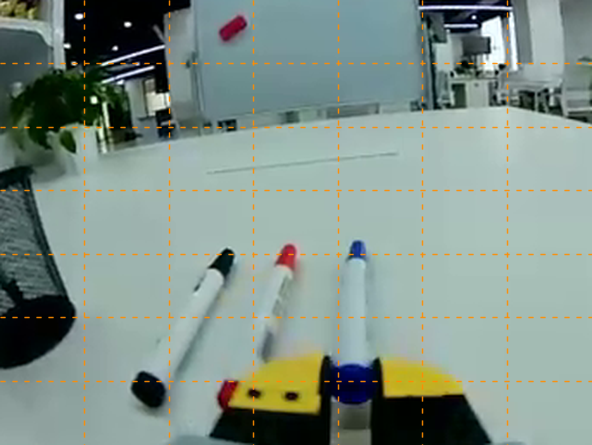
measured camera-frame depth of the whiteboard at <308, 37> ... 123.3 centimeters
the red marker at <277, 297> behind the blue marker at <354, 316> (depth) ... 3.6 centimeters
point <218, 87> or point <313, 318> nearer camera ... Point <313, 318>
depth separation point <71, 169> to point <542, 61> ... 381.2 centimeters
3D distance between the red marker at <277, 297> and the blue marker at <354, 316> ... 4.9 centimeters
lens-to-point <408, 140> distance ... 58.4 centimeters
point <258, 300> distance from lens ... 20.4 centimeters
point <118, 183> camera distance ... 60.3 centimeters
